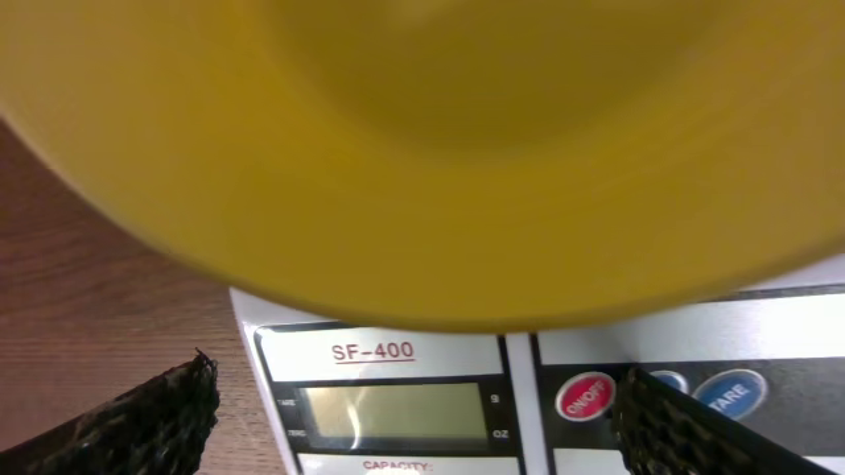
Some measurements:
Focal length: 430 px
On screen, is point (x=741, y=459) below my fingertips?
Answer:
yes
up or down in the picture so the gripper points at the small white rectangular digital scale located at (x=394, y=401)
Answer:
down
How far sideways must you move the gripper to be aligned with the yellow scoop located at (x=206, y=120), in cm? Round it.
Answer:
3 to the left
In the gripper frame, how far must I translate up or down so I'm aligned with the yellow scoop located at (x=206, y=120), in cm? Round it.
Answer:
6 up
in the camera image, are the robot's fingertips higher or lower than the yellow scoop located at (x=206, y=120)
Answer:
lower
